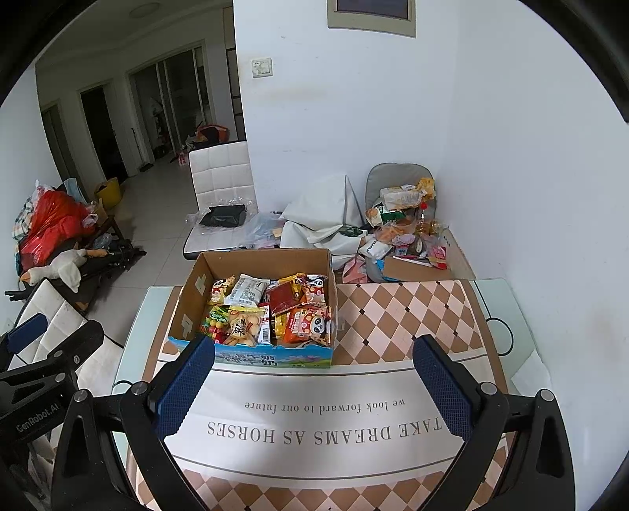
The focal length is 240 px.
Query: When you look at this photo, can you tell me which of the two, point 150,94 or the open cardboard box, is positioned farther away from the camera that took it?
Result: Point 150,94.
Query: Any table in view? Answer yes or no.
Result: Yes
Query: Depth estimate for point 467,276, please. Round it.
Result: Approximately 33 in.
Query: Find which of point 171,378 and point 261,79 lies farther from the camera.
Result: Probably point 261,79.
